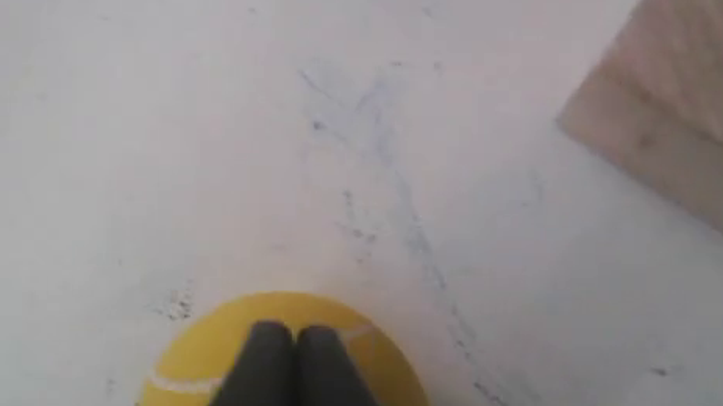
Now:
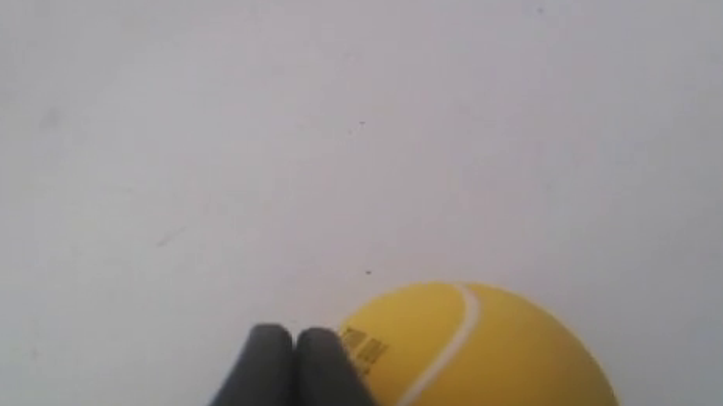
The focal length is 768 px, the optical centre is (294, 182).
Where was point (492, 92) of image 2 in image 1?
out of view
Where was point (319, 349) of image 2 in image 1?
on the gripper
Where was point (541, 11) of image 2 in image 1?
out of view
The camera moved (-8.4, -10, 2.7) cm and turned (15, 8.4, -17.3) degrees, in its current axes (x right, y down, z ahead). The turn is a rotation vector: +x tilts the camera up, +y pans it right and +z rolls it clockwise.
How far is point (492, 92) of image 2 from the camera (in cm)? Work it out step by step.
Same point in image 1: out of view, so can't triangulate
Estimated depth ≈ 19.5 cm
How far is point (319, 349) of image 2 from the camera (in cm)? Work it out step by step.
Same point in image 1: it moves with the camera, so can't triangulate
Estimated depth ≈ 10.7 cm
